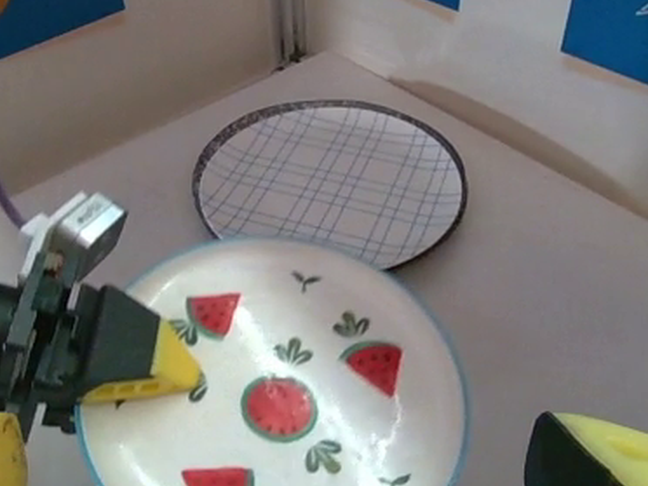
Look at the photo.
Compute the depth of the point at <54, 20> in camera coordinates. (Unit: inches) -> 28.3
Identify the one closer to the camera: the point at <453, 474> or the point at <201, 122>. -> point at <453, 474>
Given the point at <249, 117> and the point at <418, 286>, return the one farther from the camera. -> point at <249, 117>
